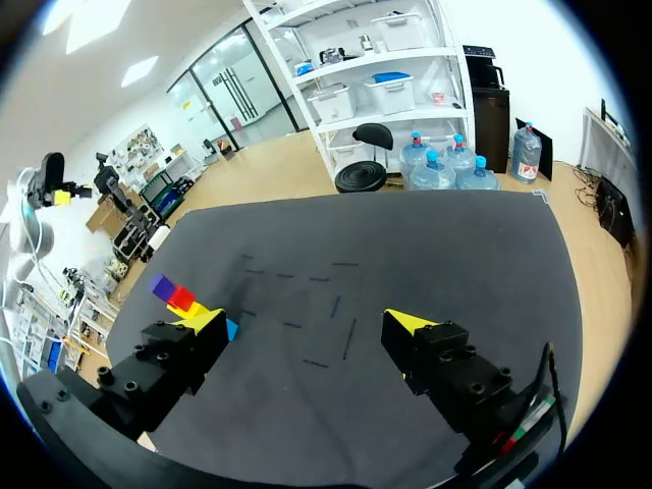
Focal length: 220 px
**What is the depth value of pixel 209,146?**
4.04 m

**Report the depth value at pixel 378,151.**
1.29 m

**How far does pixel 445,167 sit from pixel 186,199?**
3.97 m

